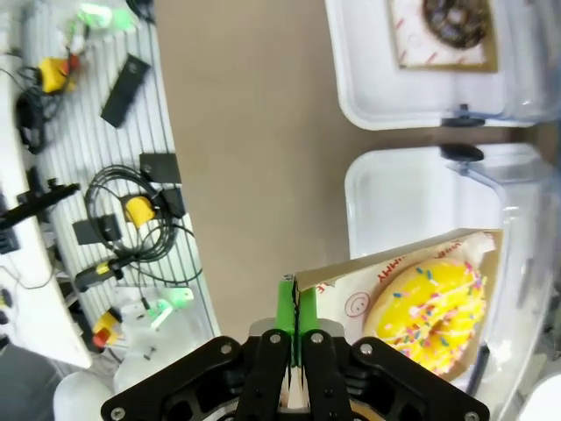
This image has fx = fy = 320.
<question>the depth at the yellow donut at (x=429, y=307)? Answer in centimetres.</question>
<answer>15.9 cm</answer>
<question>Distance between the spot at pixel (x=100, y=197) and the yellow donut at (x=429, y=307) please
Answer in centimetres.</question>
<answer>71.7 cm</answer>
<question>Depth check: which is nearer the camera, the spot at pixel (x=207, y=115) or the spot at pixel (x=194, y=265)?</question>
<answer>The spot at pixel (x=207, y=115)</answer>
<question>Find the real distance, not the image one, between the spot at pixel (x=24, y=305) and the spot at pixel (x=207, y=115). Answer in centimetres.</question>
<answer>92.4 cm</answer>
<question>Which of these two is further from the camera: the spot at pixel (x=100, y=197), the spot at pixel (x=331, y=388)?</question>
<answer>The spot at pixel (x=100, y=197)</answer>
